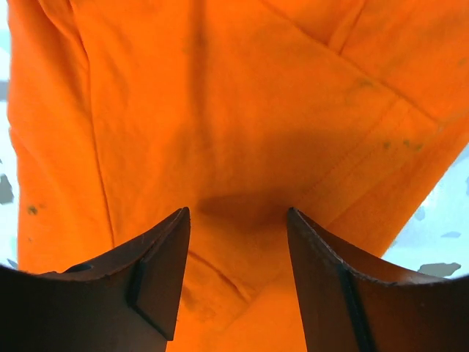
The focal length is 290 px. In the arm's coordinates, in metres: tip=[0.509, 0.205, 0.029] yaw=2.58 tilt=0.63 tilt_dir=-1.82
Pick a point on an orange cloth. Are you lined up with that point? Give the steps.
Orange cloth: pixel (239, 110)
Where the gripper would land if lowered vertically: (240, 210)
Offset right in the image ≈ 0.000 m
Offset up in the image ≈ 0.052 m
Image right, in the arm's axes = (cos(yaw), sin(yaw)) = (cos(2.58), sin(2.58)) = (-0.846, 0.533)
Image up, in the arm's axes = (-sin(yaw), cos(yaw)) = (-0.533, -0.846)
Move = offset right × image right + offset up × image up = 0.000 × (-0.846, 0.533) + 0.052 × (-0.533, -0.846) = (-0.028, -0.044) m
Goal = tip + move = (0.509, 0.205) + (-0.028, -0.044) = (0.481, 0.161) m
Distance to move = √((-0.028)² + (-0.044)²) = 0.052 m
Lined up (within 0.02 m)? 0.052 ≥ 0.02, so no
